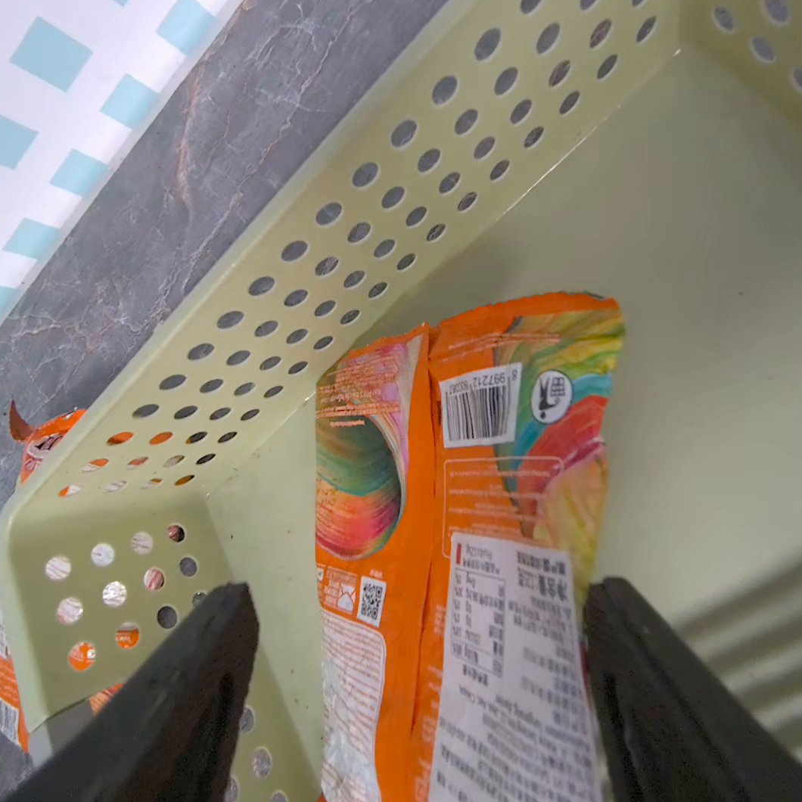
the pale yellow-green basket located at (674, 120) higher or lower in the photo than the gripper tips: Higher.
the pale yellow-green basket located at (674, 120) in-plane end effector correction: Right: 0.086 metres, up: 0.072 metres.
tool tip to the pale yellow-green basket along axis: 0.125 metres.
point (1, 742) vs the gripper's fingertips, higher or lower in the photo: Lower.
